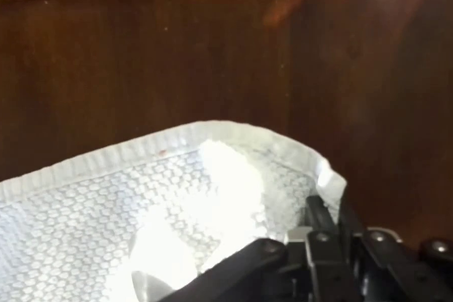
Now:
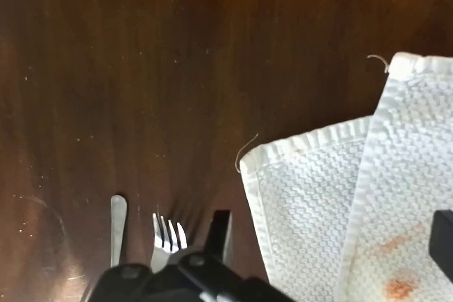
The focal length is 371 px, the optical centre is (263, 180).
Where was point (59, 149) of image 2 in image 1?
out of view
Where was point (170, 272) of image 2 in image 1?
on the gripper
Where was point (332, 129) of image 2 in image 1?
out of view
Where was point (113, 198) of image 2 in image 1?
out of view
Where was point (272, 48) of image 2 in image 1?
out of view
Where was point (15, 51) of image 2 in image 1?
out of view
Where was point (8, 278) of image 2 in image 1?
out of view
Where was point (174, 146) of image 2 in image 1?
out of view
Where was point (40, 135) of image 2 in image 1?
out of view
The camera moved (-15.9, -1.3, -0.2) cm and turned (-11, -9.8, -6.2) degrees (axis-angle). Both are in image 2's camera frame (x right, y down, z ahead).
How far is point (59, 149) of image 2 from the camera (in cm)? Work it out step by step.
Same point in image 1: out of view, so can't triangulate
Estimated depth ≈ 27.2 cm
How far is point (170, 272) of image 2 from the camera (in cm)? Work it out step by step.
Same point in image 1: it moves with the camera, so can't triangulate
Estimated depth ≈ 11.6 cm
